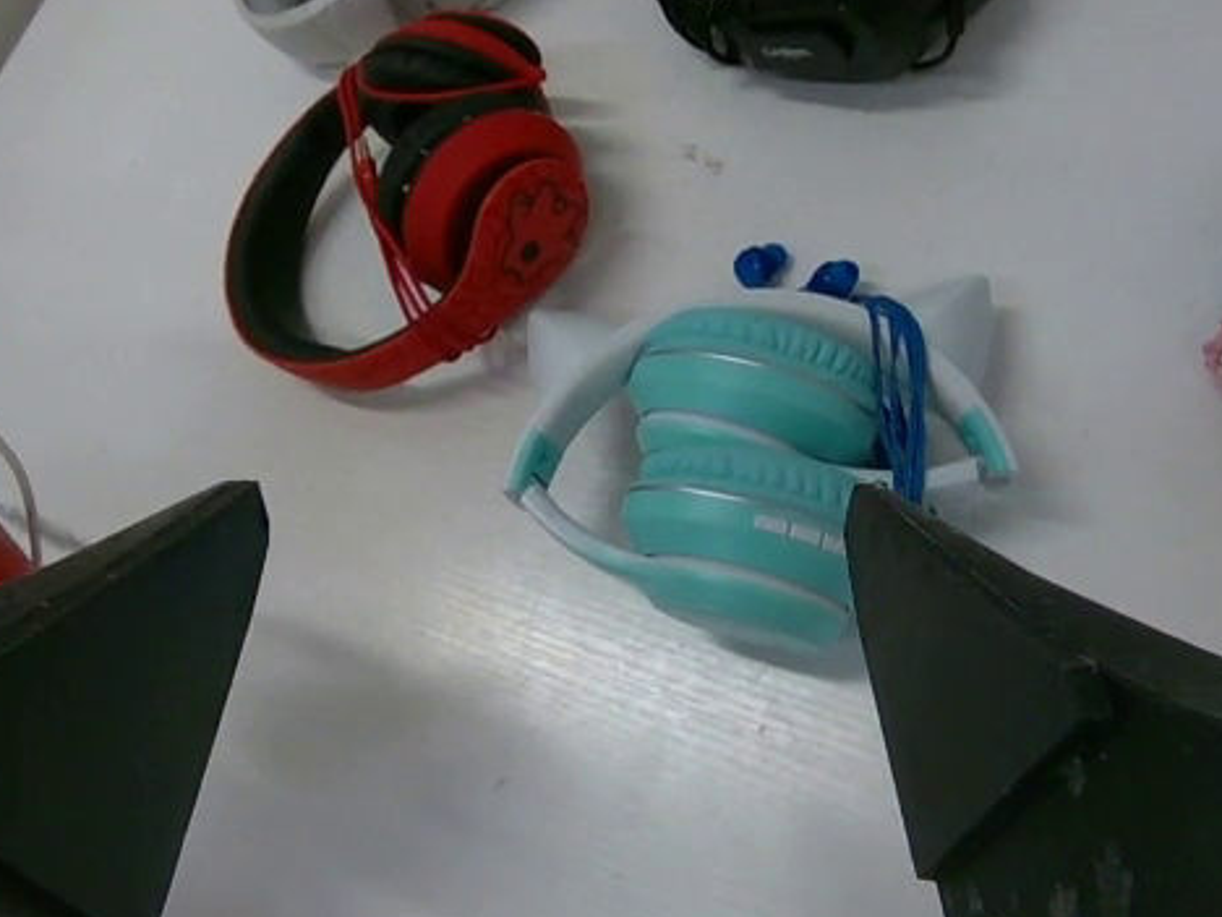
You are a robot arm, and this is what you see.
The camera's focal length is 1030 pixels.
Operator: To bring the earcup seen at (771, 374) toward the red headphones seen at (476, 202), should the gripper drag it leftward in the image?
Robot: Yes
Operator: With the earcup in the right hand and the red headphones in the left, each pinched across its width, which hand has the smaller gap between its fingers, right arm or left arm?
Robot: Right arm
Operator: Which would be easier to squeeze onto a nearly full shelf, the red headphones or the earcup?
Robot: The earcup
Operator: Which way do you tap the earcup, right or left in this view, to open the gap between it and the red headphones?
Robot: Right
